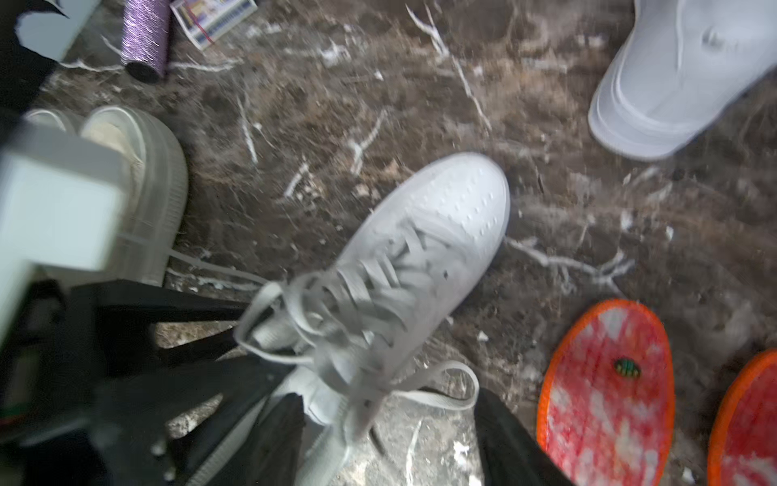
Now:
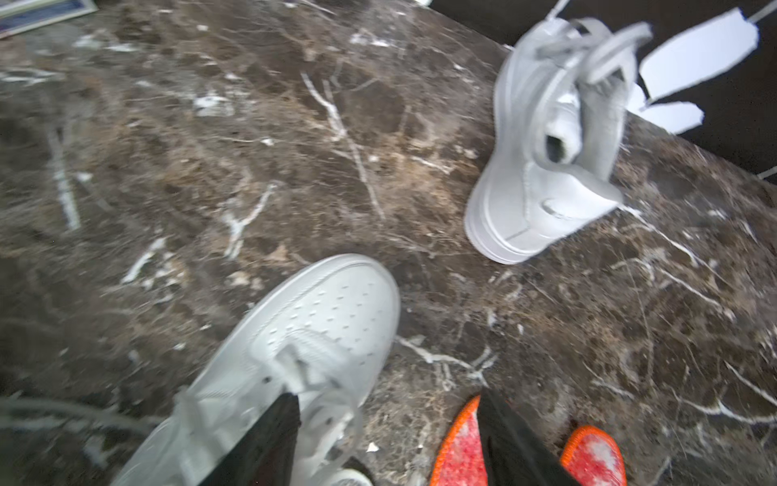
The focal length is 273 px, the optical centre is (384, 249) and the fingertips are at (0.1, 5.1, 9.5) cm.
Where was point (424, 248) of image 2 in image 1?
[537, 150]
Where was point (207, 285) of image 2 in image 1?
[339, 196]
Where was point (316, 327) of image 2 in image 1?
[429, 208]
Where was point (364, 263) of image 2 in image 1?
[472, 158]
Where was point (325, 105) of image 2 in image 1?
[427, 31]
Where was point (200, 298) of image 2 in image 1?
[334, 206]
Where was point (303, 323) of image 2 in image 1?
[417, 202]
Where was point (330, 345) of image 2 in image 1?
[443, 220]
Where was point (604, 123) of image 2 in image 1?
out of view
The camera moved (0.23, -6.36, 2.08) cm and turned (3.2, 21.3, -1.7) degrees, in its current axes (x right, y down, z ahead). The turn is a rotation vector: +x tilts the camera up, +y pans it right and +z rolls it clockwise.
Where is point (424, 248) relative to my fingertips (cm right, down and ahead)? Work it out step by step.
Match in image 1: (537, 150)
Lens distortion: small, but non-square pixels can throw off triangulation
Depth ≈ 26.1 cm
Right of the camera = (x - centre x) × depth / focal length = (424 - 384) × 26.1 / 273 = 3.8 cm
Down from the camera = (y - centre y) × depth / focal length = (248 - 249) × 26.1 / 273 = -0.1 cm
From the fingertips = (right, down, depth) - fingertips = (3.8, -0.1, 26.1) - (0.1, 5.1, 9.5) = (3.7, -5.2, 16.6) cm
Between the fingers? no
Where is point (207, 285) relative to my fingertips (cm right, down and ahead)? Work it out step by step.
Match in image 1: (339, 196)
Lens distortion: small, but non-square pixels can throw off triangulation
Depth ≈ 21.5 cm
Right of the camera ≈ -14.0 cm
Down from the camera ≈ 2.6 cm
From the fingertips = (right, down, depth) - fingertips = (-14.0, 2.6, 21.5) - (0.1, 5.1, 9.5) = (-14.1, -2.5, 12.0) cm
Between the fingers? no
